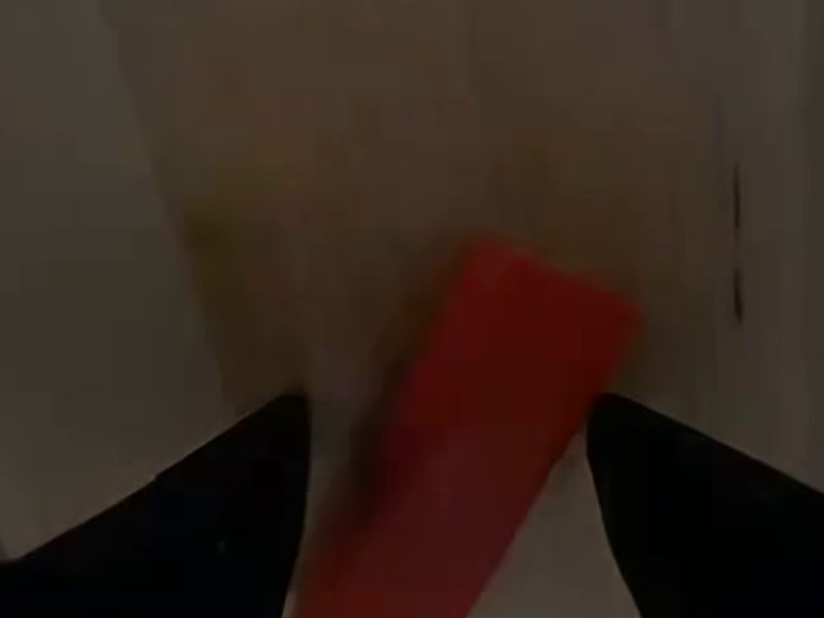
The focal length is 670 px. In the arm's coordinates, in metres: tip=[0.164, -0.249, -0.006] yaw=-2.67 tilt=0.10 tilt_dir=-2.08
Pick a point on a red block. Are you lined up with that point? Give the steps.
Red block: at (467, 445)
Going straight down, the gripper lands at: (449, 424)
Offset right in the image ≈ 0.004 m
Offset up in the image ≈ -0.004 m
Image right, in the arm's axes = (cos(yaw), sin(yaw)) = (cos(-2.67), sin(-2.67)) = (-0.891, -0.454)
Image up, in the arm's axes = (-sin(yaw), cos(yaw)) = (0.454, -0.891)
Move = offset right × image right + offset up × image up = 0.004 × (-0.891, -0.454) + (-0.004) × (0.454, -0.891) = (-0.005, 0.002) m
Goal = tip + move = (0.164, -0.249) + (-0.005, 0.002) = (0.159, -0.247) m
Length of the move = √((-0.005)² + 0.002²) = 0.005 m
Lined up (within 0.02 m)? 0.005 < 0.02, so yes
